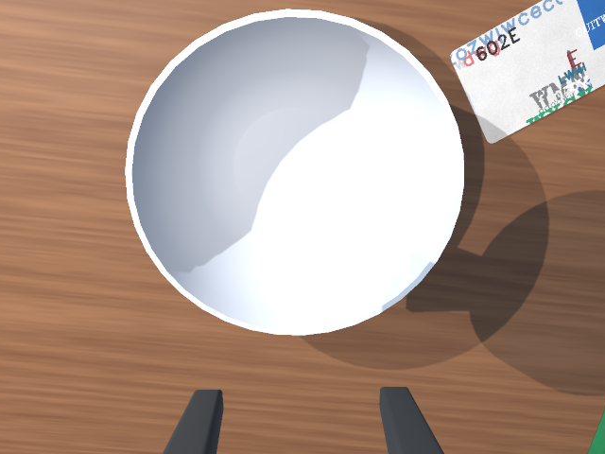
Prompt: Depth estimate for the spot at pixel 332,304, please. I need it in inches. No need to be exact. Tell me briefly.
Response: Roughly 11 inches.

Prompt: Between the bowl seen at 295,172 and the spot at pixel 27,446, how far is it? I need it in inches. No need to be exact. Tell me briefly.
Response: About 10 inches, straight-line.

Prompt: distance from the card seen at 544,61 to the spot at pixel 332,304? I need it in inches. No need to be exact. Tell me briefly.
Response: 7 inches

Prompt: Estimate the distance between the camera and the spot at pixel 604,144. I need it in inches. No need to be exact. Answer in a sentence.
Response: The depth is 11 inches.

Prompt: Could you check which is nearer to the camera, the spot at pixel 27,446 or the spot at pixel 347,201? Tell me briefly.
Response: Going with the spot at pixel 347,201.

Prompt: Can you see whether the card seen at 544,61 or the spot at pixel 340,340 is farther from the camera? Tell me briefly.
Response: Farther: the spot at pixel 340,340

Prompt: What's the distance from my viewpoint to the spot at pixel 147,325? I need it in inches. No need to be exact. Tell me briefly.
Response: Approximately 13 inches.

